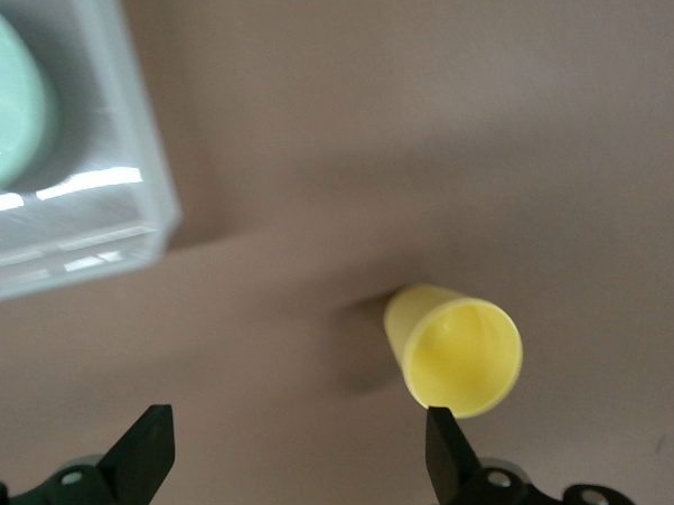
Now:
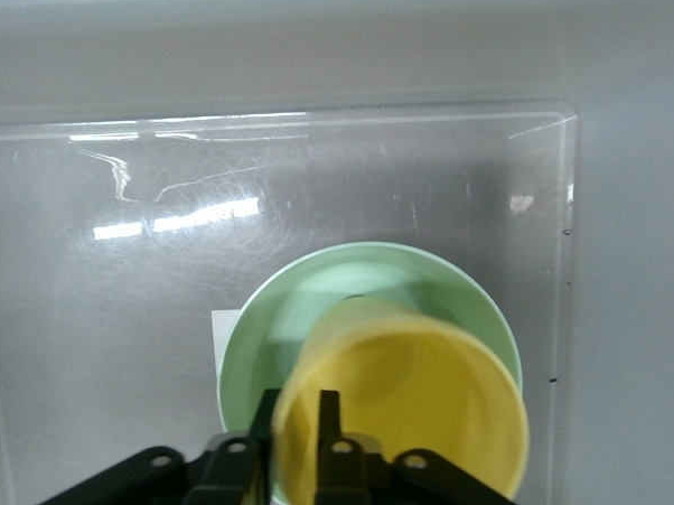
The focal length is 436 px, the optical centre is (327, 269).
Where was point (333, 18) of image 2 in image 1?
out of view
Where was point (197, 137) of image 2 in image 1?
out of view
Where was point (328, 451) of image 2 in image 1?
on the gripper
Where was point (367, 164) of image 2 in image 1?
out of view
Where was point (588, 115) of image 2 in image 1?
out of view
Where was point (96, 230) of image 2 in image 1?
out of view
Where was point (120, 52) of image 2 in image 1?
out of view
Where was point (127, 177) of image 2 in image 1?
out of view
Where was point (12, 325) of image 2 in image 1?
out of view
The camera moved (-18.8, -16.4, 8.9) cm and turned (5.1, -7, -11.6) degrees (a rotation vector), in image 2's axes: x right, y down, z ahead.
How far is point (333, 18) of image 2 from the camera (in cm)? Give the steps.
In image 1: out of view, so can't triangulate
Estimated depth ≈ 19.2 cm
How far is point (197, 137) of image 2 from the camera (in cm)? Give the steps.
In image 1: out of view, so can't triangulate
Estimated depth ≈ 20.3 cm
